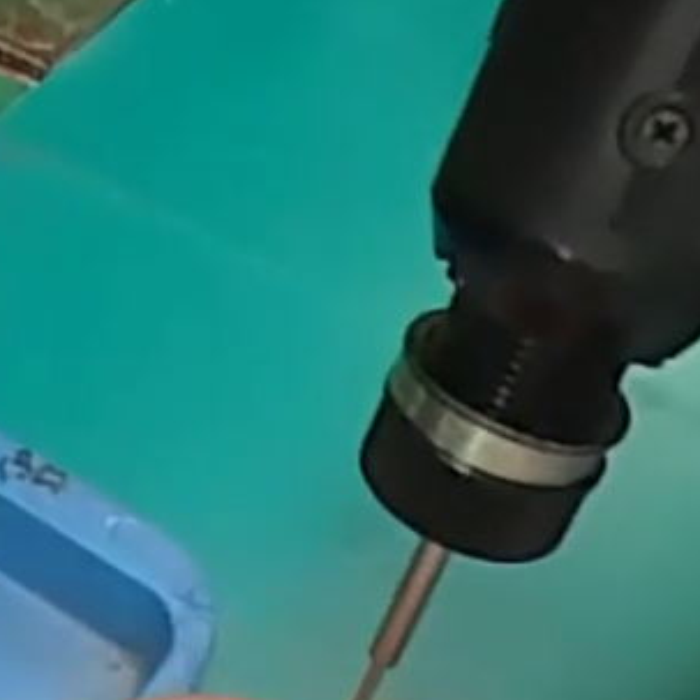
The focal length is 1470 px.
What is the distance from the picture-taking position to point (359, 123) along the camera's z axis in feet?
1.418

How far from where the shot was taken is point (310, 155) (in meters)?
0.419

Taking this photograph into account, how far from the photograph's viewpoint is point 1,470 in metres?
0.292

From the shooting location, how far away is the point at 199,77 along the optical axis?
0.420 meters

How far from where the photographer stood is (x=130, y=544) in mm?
287

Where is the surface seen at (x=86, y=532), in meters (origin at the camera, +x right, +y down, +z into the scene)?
(-0.053, 0.037, 0.288)

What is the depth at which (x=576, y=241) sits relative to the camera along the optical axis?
0.138 meters

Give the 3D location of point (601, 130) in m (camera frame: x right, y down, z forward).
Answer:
(0.022, -0.019, 0.134)

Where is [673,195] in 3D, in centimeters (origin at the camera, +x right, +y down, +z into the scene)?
(2.8, -1.4, 13.4)

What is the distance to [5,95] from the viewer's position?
15.57 inches

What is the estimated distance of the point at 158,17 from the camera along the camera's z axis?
1.395 ft

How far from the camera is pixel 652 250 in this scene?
13.6cm
